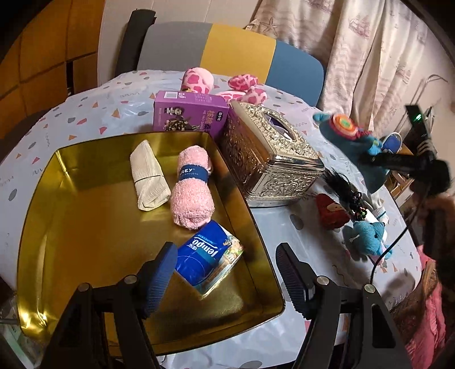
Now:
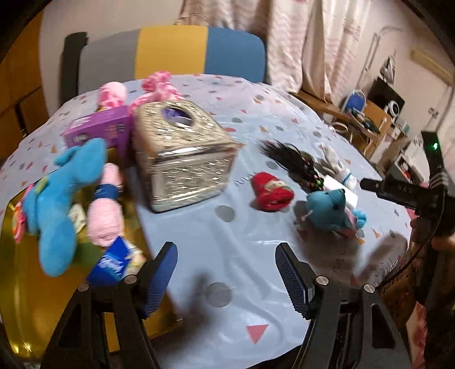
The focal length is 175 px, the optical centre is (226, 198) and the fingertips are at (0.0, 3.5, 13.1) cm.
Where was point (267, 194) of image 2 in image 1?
[329, 213]
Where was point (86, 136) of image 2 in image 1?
[180, 112]
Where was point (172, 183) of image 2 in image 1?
[272, 185]
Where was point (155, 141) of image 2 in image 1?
[271, 144]
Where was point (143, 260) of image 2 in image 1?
[241, 249]
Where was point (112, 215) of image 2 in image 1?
[206, 198]
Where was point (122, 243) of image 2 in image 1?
[220, 229]
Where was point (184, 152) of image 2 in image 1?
[294, 162]
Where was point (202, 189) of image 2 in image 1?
[287, 196]
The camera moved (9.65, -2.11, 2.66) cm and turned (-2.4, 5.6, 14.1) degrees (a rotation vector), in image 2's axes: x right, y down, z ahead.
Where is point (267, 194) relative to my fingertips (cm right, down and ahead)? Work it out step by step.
In image 1: (329, 213)
Lens distortion: too large to triangulate
Depth by eye ~ 26.8 cm
Right of the camera ~ 6.5 cm
Down from the camera ~ -0.6 cm
Offset = (right, down, depth) - fingertips = (6.5, -0.6, 26.8) - (0.0, 3.5, 13.1) = (6.5, -4.1, 13.7) cm
Between the fingers? no
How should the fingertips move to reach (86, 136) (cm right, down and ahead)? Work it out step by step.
In image 1: (180, 112)
Lens distortion: too large to triangulate
Depth by eye ~ 19.5 cm
Right of the camera ~ -21.7 cm
Down from the camera ~ -9.6 cm
Offset = (right, down, depth) - fingertips = (-21.7, -9.6, 19.5) - (0.0, 3.5, 13.1) = (-21.7, -13.1, 6.4) cm
Between the fingers? no
